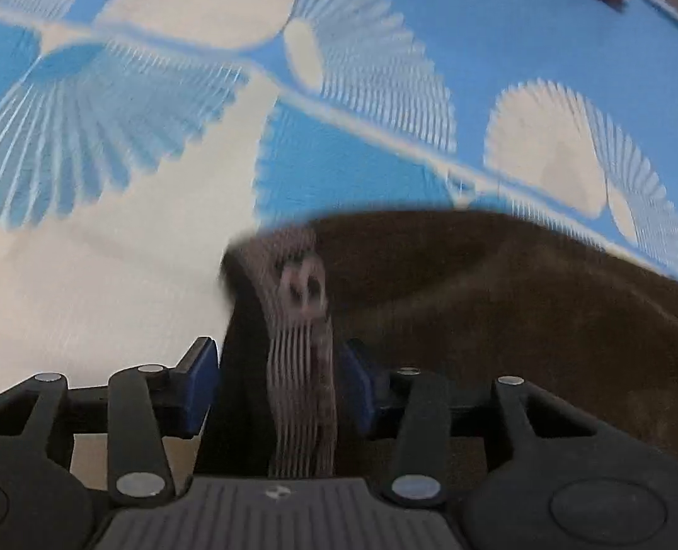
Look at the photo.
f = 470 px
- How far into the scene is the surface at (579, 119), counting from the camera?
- around 387 millimeters
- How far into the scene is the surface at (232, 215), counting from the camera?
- around 247 millimeters
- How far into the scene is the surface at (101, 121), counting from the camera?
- around 239 millimeters
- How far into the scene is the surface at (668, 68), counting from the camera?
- around 535 millimeters
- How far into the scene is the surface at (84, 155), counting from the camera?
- around 230 millimeters
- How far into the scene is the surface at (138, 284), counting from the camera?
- around 219 millimeters
